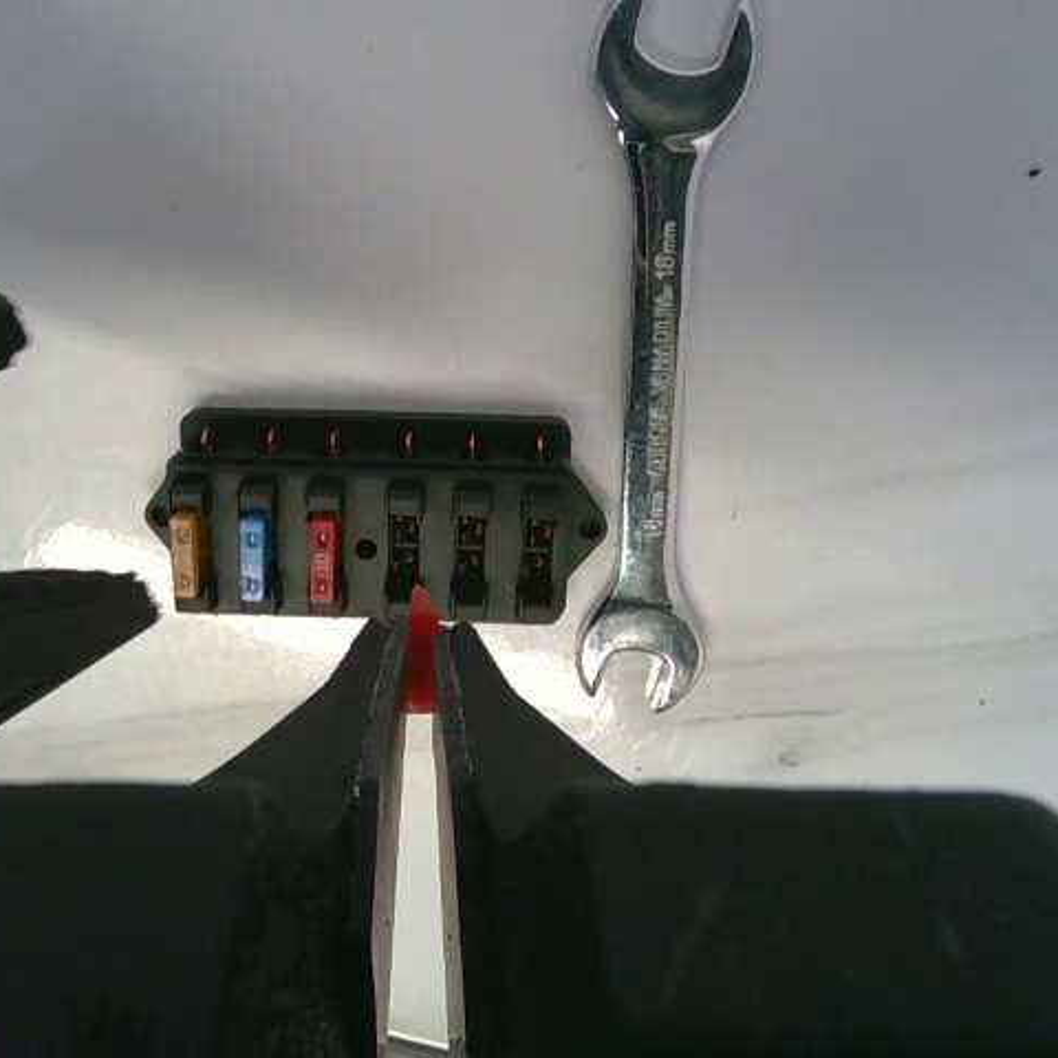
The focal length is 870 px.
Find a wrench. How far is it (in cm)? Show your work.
Location: (666, 115)
Opposite edges: (625, 648), (672, 73)
Apparent size = √((672 - 625)² + (648 - 73)²) = 577 px
Physical size ≈ 13.6 cm
Depth = focal length × physical size / apparent size = 870 × 13.6 / 577 = 20.5 cm
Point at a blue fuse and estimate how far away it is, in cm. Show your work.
Location: (256, 534)
Opposite edges: (256, 512), (256, 602)
Apparent size = 602 - 512 = 90 px
Physical size ≈ 2.0 cm
Depth = focal length × physical size / apparent size = 870 × 2.0 / 90 = 19.3 cm
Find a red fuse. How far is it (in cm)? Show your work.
Location: (325, 527)
Opposite edges: (325, 514), (325, 602)
Apparent size = 602 - 514 = 88 px
Physical size ≈ 2.0 cm
Depth = focal length × physical size / apparent size = 870 × 2.0 / 88 = 19.8 cm
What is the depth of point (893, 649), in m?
0.230
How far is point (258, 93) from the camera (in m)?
0.192
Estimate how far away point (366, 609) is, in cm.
20.0
